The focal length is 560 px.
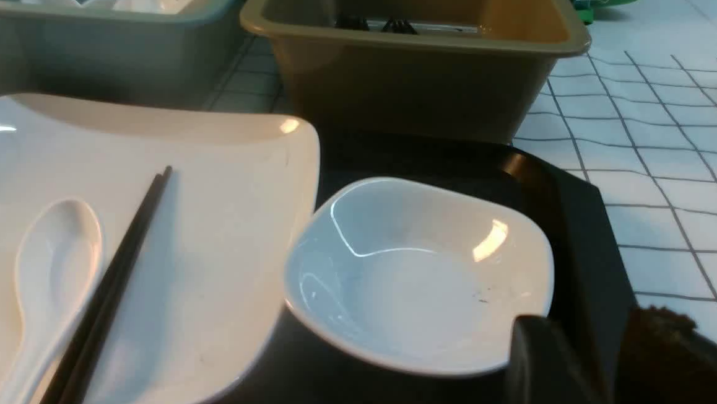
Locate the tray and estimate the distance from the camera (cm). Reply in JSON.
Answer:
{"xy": [570, 222], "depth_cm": 32.2}

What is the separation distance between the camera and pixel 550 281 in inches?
10.98

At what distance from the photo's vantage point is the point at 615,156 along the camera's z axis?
0.427 m

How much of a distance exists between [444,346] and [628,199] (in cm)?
19.5

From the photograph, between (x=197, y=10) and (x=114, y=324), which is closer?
(x=114, y=324)

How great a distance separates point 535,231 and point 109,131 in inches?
11.73

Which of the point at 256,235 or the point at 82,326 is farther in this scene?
the point at 256,235

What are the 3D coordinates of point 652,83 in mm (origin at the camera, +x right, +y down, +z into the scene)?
(281, -113, 528)

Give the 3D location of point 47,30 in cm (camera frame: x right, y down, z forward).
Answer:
(-20.3, -11.2, 38.0)

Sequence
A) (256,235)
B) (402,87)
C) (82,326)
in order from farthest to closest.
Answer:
(402,87)
(256,235)
(82,326)

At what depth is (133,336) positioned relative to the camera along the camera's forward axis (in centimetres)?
27.2

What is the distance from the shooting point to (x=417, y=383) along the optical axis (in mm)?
260

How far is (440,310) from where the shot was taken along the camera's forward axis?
29.4 cm

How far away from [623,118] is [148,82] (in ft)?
1.255

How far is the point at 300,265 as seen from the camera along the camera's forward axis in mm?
283

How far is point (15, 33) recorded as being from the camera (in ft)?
1.265

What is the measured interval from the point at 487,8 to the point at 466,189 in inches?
11.79

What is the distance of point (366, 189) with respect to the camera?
0.323 m

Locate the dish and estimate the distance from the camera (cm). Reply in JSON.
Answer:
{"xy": [417, 279], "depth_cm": 31.1}
